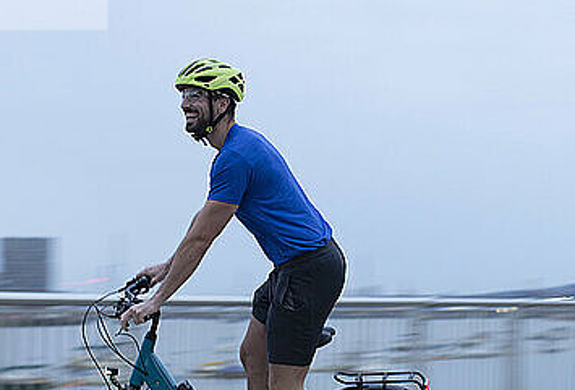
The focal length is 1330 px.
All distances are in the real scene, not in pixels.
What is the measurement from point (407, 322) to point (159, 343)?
2.41 m

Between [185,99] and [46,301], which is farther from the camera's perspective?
[46,301]

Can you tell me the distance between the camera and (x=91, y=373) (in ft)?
24.6

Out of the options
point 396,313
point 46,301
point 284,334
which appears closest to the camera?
point 284,334

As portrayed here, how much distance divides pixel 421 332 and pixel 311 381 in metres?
1.35

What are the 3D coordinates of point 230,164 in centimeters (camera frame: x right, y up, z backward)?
(-22, 12, -508)

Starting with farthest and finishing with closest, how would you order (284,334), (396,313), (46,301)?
1. (396,313)
2. (46,301)
3. (284,334)

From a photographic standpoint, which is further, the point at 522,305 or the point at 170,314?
the point at 522,305

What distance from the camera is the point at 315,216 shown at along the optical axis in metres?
5.21

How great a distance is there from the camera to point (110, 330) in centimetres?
766

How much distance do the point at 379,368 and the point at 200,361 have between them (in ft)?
5.92

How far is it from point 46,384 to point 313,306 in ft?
8.73

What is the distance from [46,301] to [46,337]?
0.71ft

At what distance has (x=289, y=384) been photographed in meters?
5.16

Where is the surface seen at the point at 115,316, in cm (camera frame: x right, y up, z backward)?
(-67, -48, -522)

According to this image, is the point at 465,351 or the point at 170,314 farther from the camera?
the point at 465,351

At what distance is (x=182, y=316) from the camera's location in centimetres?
795

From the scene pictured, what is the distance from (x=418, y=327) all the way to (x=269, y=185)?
478cm

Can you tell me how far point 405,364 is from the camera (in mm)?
9551

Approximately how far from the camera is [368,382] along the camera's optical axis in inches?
213

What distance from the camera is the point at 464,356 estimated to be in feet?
33.4

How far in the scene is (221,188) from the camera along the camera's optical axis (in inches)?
200

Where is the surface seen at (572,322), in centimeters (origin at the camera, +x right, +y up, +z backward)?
(244, -109, -1123)
